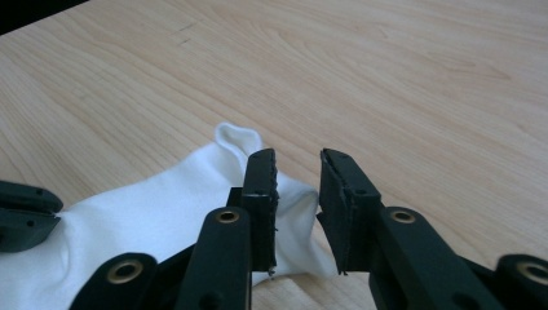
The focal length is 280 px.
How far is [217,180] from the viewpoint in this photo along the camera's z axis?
154mm

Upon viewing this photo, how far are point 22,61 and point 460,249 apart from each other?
366mm

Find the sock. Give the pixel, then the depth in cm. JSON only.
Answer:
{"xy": [160, 199], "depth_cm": 15.4}

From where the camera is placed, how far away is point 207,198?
14.7 centimetres

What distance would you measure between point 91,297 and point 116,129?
0.17 metres

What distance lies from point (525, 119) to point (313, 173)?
0.15 m

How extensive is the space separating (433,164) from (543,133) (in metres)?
0.08

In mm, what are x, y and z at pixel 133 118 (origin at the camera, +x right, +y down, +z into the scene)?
(-101, -26, 201)

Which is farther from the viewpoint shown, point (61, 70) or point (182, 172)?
point (61, 70)

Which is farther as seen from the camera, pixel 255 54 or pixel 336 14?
pixel 336 14

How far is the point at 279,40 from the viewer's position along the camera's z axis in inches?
10.08

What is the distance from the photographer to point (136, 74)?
235mm

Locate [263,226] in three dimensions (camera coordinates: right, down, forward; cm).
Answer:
(-0.3, 1.9, 7.3)

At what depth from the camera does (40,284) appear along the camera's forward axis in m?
0.12

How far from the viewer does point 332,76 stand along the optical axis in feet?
0.72

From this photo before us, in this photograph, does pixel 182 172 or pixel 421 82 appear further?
pixel 421 82

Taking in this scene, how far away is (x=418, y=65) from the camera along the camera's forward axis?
224 millimetres

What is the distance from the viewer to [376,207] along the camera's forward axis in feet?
0.24
